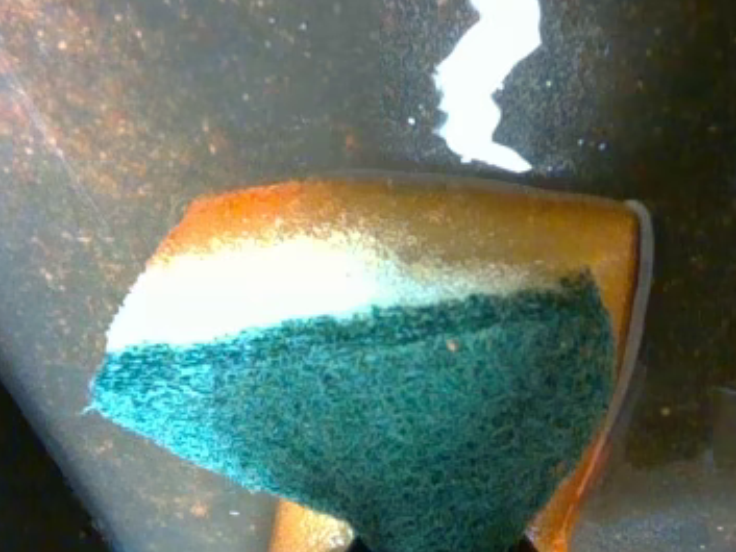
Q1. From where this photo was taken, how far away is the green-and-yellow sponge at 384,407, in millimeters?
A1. ~69 millimeters.

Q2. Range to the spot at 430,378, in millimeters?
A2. ~67 millimeters.

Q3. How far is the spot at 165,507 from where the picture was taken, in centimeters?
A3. ~11.4 centimeters.

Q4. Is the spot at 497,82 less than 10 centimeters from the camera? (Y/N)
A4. Y.

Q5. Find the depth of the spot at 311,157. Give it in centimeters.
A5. ~8.6 centimeters.

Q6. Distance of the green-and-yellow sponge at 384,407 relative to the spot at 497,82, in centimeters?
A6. ~3.7 centimeters.

